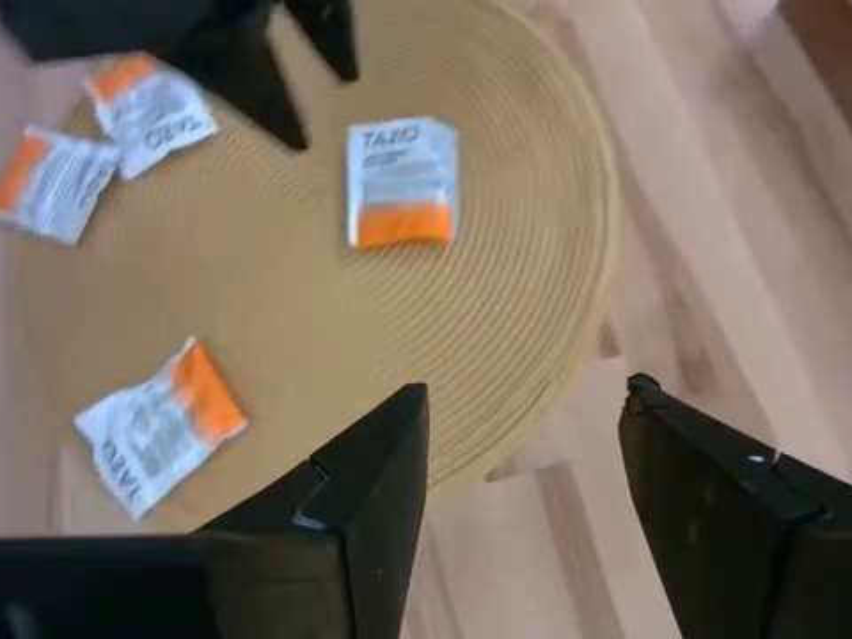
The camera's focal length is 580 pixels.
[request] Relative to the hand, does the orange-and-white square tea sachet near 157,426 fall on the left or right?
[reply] left
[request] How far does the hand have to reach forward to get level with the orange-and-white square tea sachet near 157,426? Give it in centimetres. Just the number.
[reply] 16.8
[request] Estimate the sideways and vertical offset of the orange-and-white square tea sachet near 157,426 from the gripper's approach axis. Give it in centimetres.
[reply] 18.2 to the left and 10.7 down
